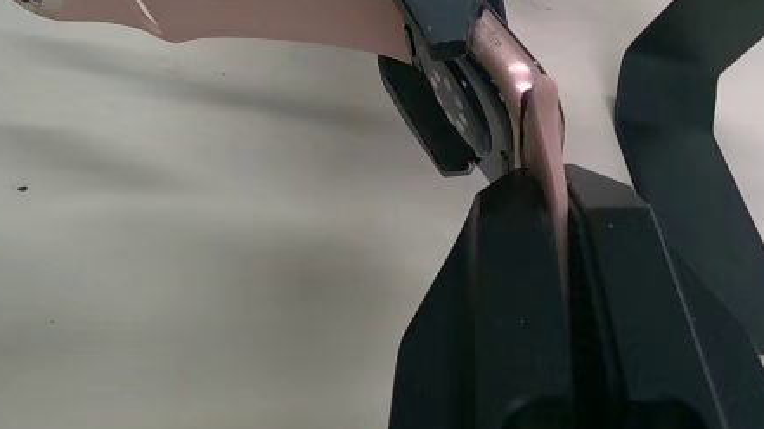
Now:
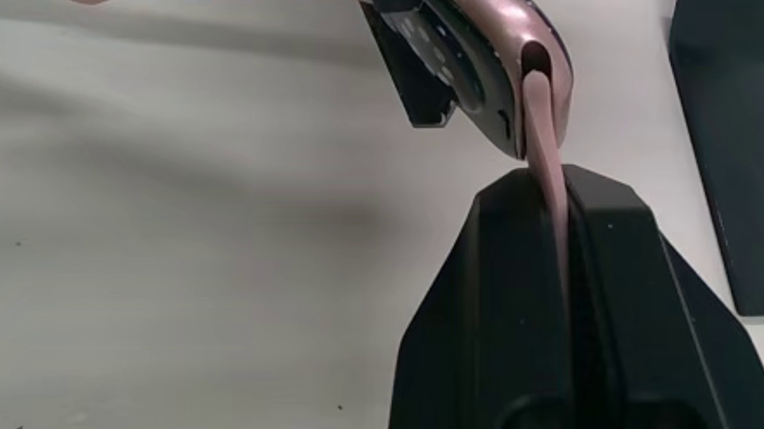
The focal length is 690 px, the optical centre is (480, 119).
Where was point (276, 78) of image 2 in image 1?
[268, 167]
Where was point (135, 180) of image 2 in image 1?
[148, 262]
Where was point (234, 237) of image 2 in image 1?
[238, 309]
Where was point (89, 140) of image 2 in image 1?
[106, 229]
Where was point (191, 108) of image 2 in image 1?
[194, 196]
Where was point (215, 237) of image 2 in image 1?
[221, 310]
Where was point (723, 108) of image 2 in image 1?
[666, 174]
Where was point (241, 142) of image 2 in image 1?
[240, 224]
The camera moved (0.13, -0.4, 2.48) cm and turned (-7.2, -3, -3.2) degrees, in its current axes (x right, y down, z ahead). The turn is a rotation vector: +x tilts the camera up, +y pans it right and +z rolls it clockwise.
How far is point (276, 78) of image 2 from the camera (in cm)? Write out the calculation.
Same point in image 1: (268, 167)
Lens distortion: small
Corrected for the turn = (268, 167) rotated by (7.2, 3, 3.2) degrees = (307, 69)
Disparity in x = 307 − 276 = 31 px
Pixels from centre = 307 − 480 = -173 px
Depth = (focal length × move right − pixels from centre × move ahead) / disparity = (690 × 0.13 − (-173) × 2.48) / 31 = (89.7 − (-429.04)) / 31 = 518.74 / 31 = 16.7 cm
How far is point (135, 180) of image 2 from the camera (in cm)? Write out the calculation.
Same point in image 1: (148, 262)
Lens distortion: small
Corrected for the turn = (148, 262) rotated by (7.2, 3, 3.2) degrees = (192, 154)
Disparity in x = 192 − 135 = 57 px
Pixels from centre = 192 − 480 = -288 px
Depth = (focal length × move right − pixels from centre × move ahead) / disparity = (690 × 0.13 − (-288) × 2.48) / 57 = (89.7 − (-714.24)) / 57 = 803.94 / 57 = 14.1 cm
